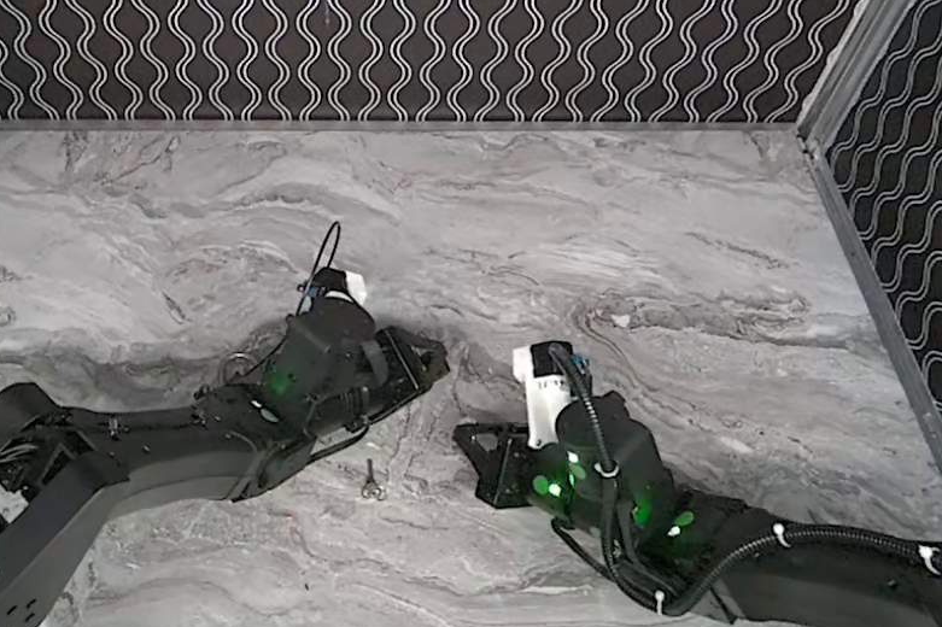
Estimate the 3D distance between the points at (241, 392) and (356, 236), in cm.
41.9
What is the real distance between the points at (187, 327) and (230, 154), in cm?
27.4
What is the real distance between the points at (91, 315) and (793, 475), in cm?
77.5
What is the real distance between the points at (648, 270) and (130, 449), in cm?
74.7
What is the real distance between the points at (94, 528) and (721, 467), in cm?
69.7
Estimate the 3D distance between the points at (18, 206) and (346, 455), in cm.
54.0
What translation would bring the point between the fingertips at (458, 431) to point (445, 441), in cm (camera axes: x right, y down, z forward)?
-0.4, 3.0, 7.8
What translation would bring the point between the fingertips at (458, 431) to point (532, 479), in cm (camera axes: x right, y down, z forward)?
4.8, 1.6, -10.7
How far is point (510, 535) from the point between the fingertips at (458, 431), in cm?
12.2
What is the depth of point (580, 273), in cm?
108.6
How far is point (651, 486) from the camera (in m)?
0.672
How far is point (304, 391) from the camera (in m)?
0.702
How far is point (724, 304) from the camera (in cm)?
105.5
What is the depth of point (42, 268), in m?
1.090
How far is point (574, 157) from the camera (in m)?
1.200
